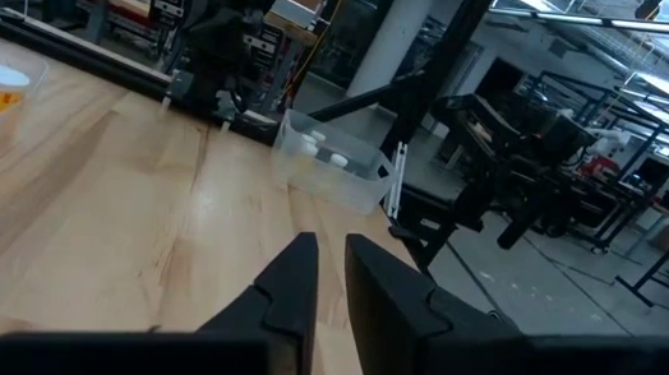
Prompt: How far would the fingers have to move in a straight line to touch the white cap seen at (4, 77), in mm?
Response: ~400 mm.

